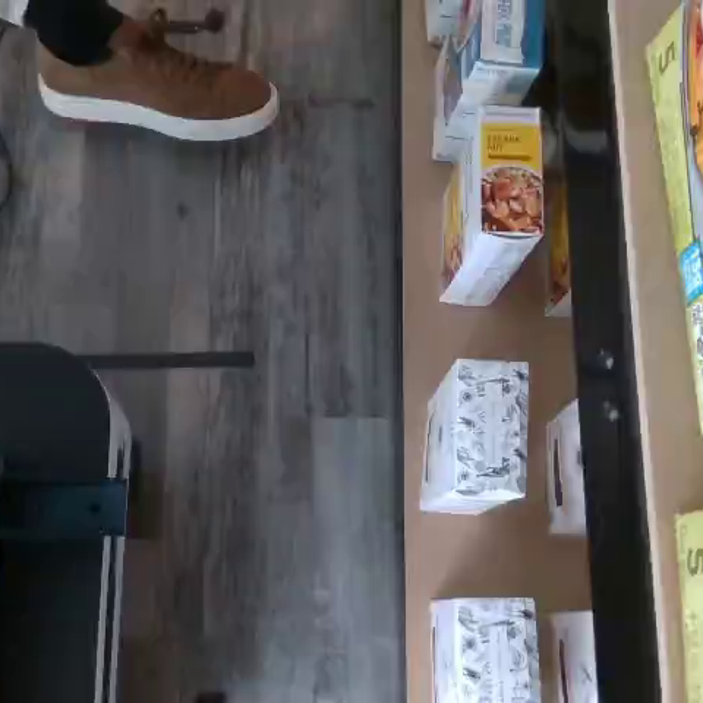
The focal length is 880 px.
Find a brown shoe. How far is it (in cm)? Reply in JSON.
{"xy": [163, 91], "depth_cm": 102.9}
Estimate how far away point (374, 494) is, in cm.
100.5
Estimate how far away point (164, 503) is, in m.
1.011
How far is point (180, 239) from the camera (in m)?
1.080
